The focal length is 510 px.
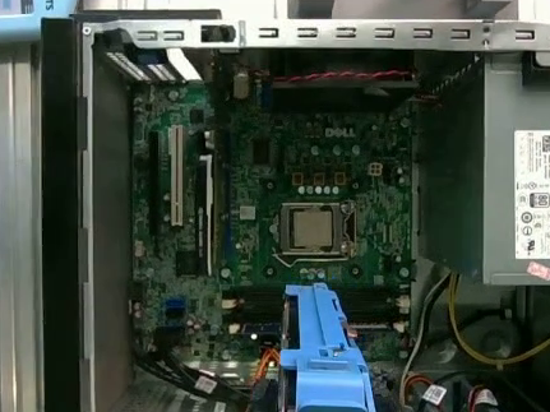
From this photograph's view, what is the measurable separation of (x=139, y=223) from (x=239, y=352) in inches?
5.57

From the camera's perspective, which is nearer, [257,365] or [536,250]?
[536,250]

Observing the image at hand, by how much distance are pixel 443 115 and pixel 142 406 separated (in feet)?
1.065

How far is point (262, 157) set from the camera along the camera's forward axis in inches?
17.36

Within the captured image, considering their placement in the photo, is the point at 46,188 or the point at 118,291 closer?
the point at 46,188

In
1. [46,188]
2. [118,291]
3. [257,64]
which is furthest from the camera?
[118,291]

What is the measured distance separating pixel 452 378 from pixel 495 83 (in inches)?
10.17

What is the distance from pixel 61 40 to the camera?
11.30 inches

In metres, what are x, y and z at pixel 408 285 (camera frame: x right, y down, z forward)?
(0.118, 0.069, 0.440)

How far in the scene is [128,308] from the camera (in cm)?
43.2

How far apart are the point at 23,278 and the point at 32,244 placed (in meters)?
0.033

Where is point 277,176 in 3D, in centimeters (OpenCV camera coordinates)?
(0.2, -2.6, 44.1)

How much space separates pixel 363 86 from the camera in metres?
0.300

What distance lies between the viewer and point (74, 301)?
29.0cm

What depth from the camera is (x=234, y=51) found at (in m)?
0.299

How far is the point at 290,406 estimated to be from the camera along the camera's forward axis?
137mm

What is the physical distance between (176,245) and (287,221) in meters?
0.099

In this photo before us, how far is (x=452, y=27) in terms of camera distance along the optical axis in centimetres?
28.4

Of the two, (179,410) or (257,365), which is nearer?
(179,410)

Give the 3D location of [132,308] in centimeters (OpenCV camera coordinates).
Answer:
(-12.0, 8.6, 42.8)

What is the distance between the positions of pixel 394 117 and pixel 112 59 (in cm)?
23.5

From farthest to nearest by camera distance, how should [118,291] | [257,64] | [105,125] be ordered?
[118,291] > [105,125] > [257,64]

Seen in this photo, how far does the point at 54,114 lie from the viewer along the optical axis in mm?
288
